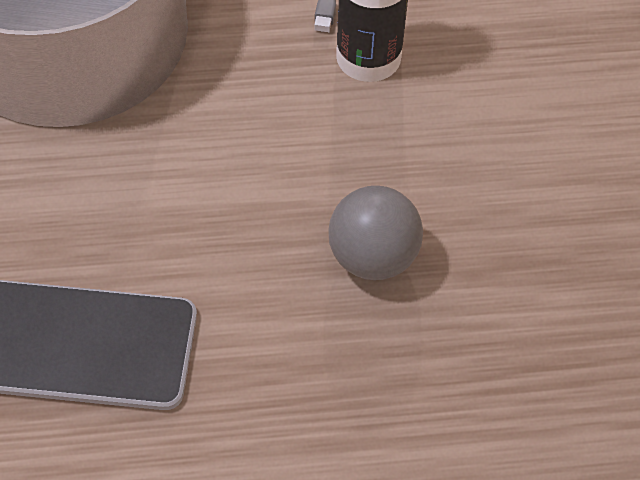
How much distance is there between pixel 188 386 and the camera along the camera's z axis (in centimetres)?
71.7

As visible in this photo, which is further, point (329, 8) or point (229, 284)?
point (329, 8)

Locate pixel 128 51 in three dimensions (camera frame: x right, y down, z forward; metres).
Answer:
(-0.120, -0.118, 0.769)

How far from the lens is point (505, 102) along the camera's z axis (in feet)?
2.712

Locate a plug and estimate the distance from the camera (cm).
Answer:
[324, 15], 85.0 cm

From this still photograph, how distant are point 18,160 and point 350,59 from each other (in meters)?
0.227

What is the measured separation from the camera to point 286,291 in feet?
2.461

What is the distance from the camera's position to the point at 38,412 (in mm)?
707

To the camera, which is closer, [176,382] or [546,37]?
[176,382]

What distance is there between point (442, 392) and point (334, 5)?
292mm

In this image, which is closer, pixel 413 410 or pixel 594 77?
pixel 413 410

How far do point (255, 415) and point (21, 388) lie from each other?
13.5cm

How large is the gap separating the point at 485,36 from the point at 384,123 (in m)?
0.104

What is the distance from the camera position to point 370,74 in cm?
82.7

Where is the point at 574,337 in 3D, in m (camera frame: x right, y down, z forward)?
(0.152, 0.058, 0.737)

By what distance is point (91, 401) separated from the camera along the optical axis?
2.320ft

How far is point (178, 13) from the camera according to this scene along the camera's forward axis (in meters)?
0.805

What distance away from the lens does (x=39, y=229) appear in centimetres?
77.0
